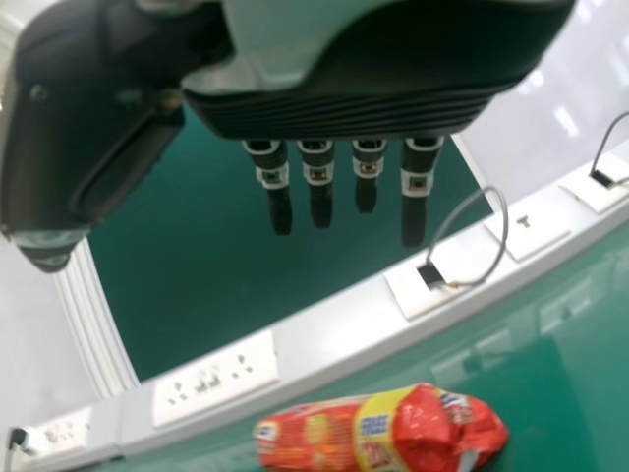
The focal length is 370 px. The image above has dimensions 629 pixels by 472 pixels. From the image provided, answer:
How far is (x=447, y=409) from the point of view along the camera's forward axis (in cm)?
13.5

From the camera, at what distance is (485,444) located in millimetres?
135

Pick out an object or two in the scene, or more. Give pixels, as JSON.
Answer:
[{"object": "biscuit packet", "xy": [378, 433]}]

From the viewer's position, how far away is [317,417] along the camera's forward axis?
15.6 centimetres

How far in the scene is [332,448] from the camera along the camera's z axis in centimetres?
14.1
